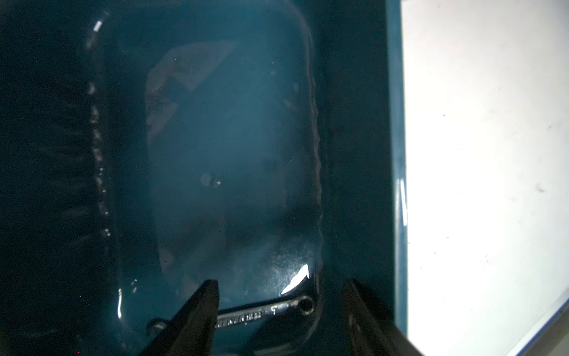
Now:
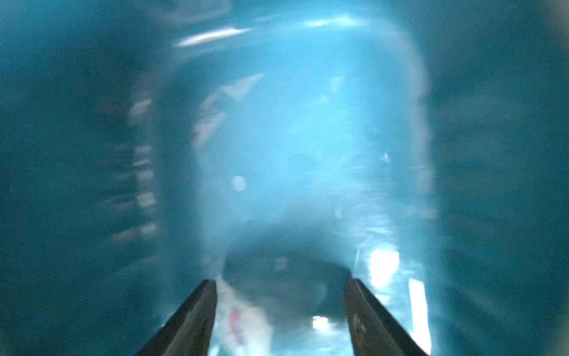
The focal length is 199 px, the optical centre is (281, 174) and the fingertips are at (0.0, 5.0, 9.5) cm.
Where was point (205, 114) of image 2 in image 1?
[157, 103]
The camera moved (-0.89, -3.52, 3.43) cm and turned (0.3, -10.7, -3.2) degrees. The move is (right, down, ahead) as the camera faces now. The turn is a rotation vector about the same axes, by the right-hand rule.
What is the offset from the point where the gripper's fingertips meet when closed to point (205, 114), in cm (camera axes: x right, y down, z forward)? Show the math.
Same point in image 1: (157, 103)
Lens distortion: small, but non-square pixels can throw off triangulation
Depth ≈ 10.4 cm
Right of the camera = (x - centre x) * depth / focal length = (205 - 281) * 10.4 / 199 = -4.0 cm
Down from the camera = (y - centre y) * depth / focal length = (114 - 174) * 10.4 / 199 = -3.1 cm
From the fingertips = (right, down, depth) - fingertips = (-4.0, -3.1, 10.4) - (0.0, 5.0, 9.5) = (-4.0, -8.1, 0.9) cm
Between the fingers? no
